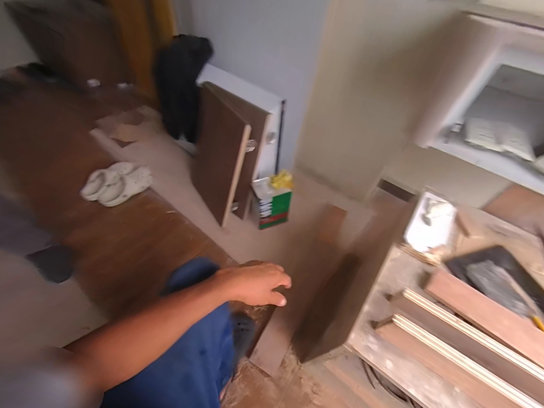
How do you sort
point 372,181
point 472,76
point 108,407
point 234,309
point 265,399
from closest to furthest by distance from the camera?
point 108,407
point 472,76
point 265,399
point 234,309
point 372,181

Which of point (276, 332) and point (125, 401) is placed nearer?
point (125, 401)

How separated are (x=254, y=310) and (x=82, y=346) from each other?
0.61 meters

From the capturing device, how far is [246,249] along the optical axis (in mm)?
1162

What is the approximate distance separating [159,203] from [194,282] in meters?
0.83

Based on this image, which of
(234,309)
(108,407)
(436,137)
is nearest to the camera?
(108,407)

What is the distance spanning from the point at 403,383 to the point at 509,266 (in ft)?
1.21

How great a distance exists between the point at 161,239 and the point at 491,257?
3.793 ft

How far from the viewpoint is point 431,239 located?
523 millimetres

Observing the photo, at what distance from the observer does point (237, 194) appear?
1033 mm

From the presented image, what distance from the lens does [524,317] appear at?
44.4cm

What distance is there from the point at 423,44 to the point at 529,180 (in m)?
0.42

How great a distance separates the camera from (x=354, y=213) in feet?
4.11

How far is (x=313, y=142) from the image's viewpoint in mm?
1157

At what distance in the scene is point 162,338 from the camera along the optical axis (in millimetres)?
373

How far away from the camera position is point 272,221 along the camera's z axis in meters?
1.04

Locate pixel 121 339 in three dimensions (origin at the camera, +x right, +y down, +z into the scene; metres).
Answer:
(-0.227, 0.205, 0.352)

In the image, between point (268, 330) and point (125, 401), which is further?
point (268, 330)

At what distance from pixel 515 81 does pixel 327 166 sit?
71.9 centimetres

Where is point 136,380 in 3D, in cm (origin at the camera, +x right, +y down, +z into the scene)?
(-22.1, 28.8, 37.9)

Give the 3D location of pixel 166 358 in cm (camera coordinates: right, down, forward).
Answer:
(-18.0, 26.3, 39.9)

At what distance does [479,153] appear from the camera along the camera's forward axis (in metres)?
0.53
